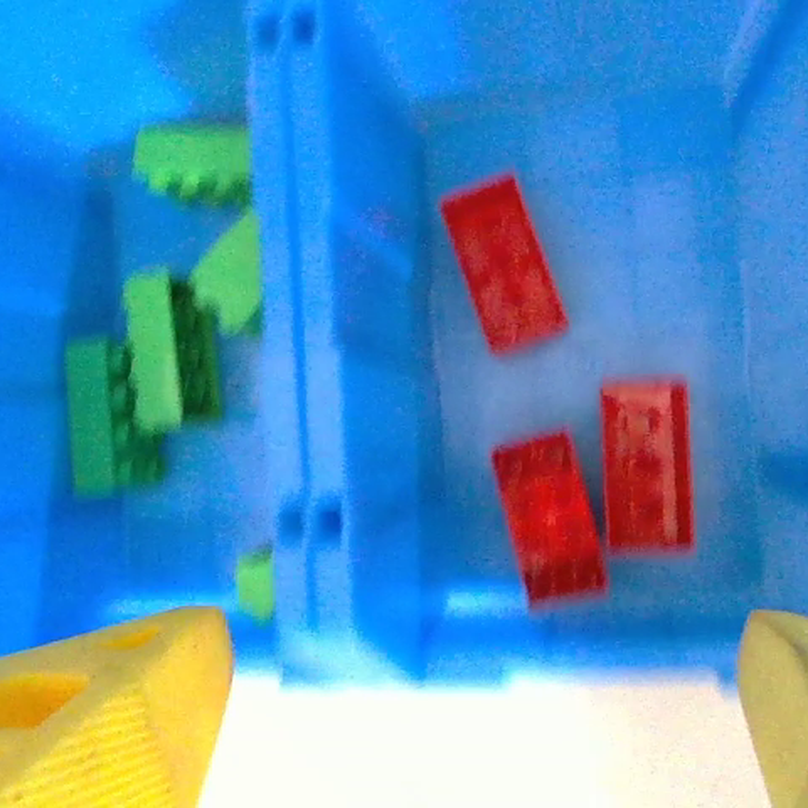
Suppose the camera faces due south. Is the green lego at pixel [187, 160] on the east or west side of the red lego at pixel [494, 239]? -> East
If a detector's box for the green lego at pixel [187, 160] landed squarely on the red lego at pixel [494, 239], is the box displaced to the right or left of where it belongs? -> Right
